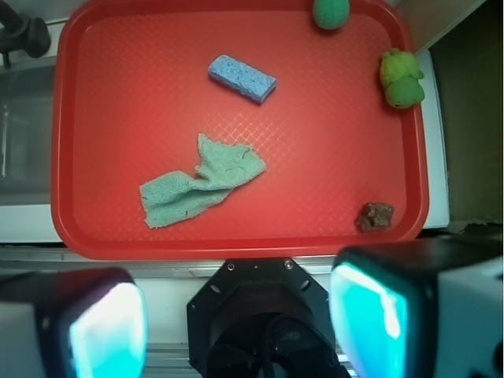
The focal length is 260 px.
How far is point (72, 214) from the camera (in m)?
0.279
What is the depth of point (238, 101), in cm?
29.0
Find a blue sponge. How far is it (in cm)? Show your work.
Location: (242, 77)
Edge pixels: (211, 63), (270, 92)
Apparent size = sqrt((270 - 211)^2 + (92 - 63)^2) = 66 px
Physical size ≈ 7.2 cm
Depth = focal length * physical size / apparent size = 260 * 7.2 / 66 = 28.4 cm
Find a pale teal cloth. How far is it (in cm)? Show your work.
Location: (201, 183)
Edge pixels: (145, 216), (242, 144)
Apparent size = sqrt((242 - 145)^2 + (216 - 144)^2) = 121 px
Physical size ≈ 12.9 cm
Depth = focal length * physical size / apparent size = 260 * 12.9 / 121 = 27.7 cm
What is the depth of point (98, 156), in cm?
28.6
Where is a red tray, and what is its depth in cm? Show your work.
Location: (67, 157)
Edge pixels: (53, 130), (422, 130)
Apparent size = 422 - 53 = 369 px
Physical size ≈ 40.5 cm
Depth = focal length * physical size / apparent size = 260 * 40.5 / 369 = 28.5 cm
